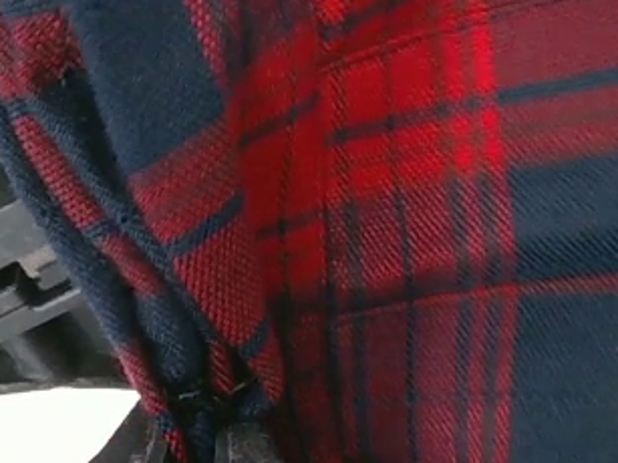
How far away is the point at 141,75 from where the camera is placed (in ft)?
0.353

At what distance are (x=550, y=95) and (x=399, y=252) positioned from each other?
0.123ft

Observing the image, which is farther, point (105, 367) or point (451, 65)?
point (105, 367)

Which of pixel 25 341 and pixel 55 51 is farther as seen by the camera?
pixel 25 341

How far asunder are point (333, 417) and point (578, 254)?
56 millimetres

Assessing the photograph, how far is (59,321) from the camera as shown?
0.171m

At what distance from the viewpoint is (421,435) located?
0.156m

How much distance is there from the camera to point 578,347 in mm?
149

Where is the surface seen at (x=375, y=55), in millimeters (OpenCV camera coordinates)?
(12, -31, 149)

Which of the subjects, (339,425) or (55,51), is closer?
(55,51)

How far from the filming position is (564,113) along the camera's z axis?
145 mm

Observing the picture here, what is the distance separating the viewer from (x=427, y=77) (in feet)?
0.487

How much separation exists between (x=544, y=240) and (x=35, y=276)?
0.100m

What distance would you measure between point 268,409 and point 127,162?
5.1cm

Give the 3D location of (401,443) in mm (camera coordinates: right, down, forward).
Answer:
(19, 43, 157)

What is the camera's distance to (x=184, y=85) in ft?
0.365

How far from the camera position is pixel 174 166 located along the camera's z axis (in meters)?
0.112
